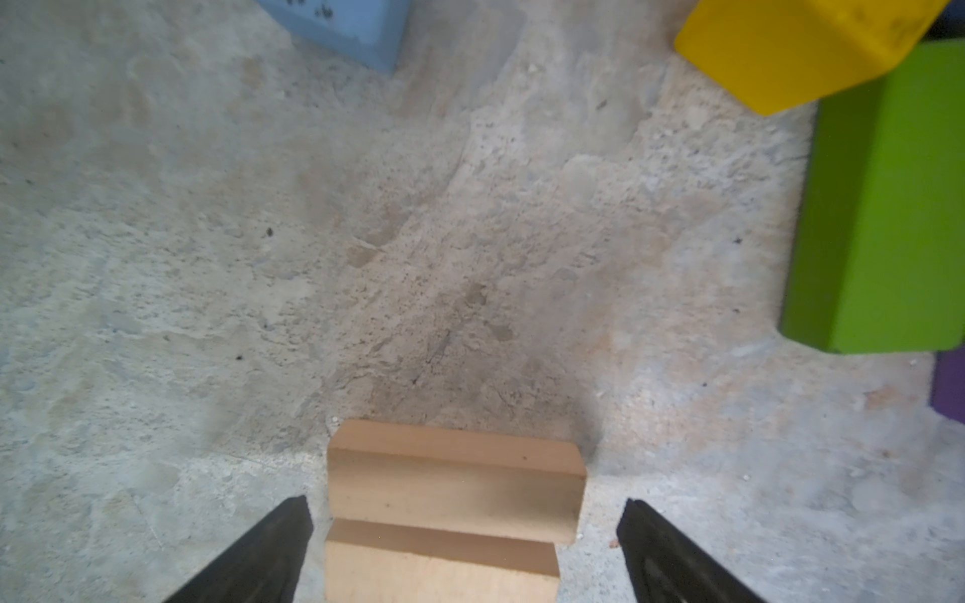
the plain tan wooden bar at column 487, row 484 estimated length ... 7.4 cm
